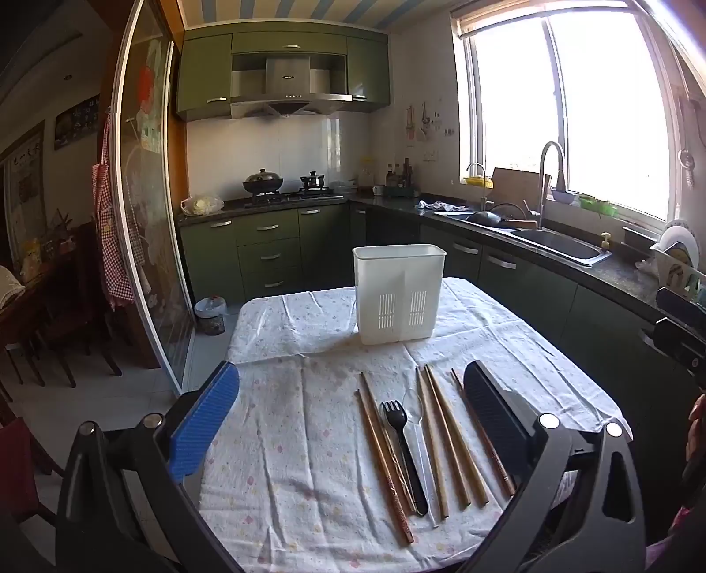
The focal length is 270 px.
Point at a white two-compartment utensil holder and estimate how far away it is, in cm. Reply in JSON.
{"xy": [399, 294], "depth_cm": 42.5}
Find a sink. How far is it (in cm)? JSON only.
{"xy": [561, 243], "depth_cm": 92.0}
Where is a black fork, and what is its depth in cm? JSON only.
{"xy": [404, 445], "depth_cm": 27.1}
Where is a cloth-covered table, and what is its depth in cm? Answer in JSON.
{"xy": [287, 440], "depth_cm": 28.2}
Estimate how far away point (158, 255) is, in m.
1.210
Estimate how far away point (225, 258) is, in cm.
181.1
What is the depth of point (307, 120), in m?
2.123
